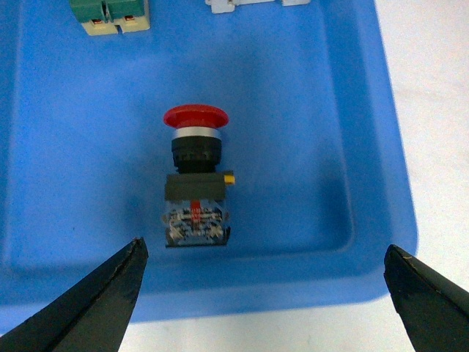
The forward distance from the fingertips along the tool axis to the blue tray located at <319, 199> is 8 centimetres.
